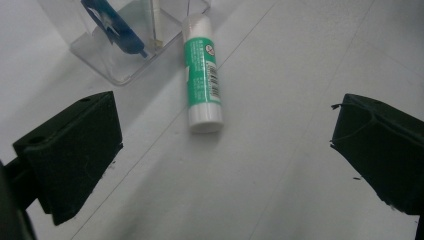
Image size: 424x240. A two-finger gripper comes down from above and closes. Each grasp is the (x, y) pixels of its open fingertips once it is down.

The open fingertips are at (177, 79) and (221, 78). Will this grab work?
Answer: Yes

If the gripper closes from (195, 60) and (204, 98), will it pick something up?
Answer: No

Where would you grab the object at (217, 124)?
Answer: [[171, 76], [227, 76]]

